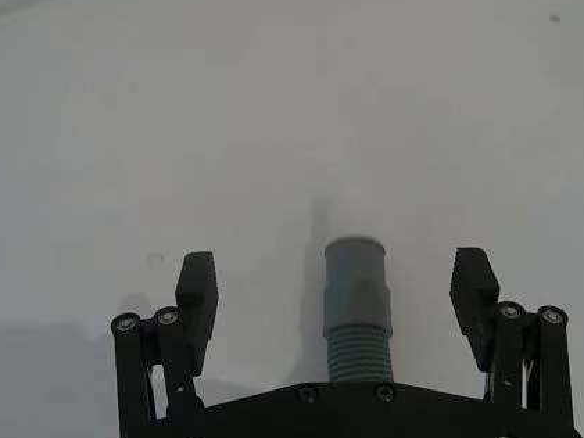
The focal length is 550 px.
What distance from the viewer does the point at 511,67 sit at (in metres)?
0.265

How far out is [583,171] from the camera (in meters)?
0.234

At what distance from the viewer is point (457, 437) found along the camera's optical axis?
0.339 feet

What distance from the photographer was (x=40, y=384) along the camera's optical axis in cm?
21.2

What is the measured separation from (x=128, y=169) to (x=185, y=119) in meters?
0.036

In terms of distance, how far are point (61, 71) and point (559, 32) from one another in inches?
10.18

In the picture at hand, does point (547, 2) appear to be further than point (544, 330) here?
Yes

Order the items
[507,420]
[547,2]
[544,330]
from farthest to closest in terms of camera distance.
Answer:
[547,2] → [544,330] → [507,420]

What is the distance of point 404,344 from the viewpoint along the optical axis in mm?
204

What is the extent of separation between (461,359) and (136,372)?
0.401 feet

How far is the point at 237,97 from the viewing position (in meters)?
0.264

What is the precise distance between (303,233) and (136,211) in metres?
0.073

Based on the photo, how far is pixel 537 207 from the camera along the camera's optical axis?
0.226m

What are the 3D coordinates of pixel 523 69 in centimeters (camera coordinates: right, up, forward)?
(11.5, 7.4, 26.4)

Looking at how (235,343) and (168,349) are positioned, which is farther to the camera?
(235,343)

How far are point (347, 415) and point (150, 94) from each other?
0.671 feet

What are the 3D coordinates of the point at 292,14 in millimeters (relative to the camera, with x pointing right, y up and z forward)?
(0, 110, 289)

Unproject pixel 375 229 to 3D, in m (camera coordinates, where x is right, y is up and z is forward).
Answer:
(0.035, -0.004, 0.225)

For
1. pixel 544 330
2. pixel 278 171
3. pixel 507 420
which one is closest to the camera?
pixel 507 420

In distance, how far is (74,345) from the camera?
0.713 feet

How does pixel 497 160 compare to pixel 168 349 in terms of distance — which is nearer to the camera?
pixel 168 349

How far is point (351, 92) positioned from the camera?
0.262 meters

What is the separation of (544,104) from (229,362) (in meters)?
0.185
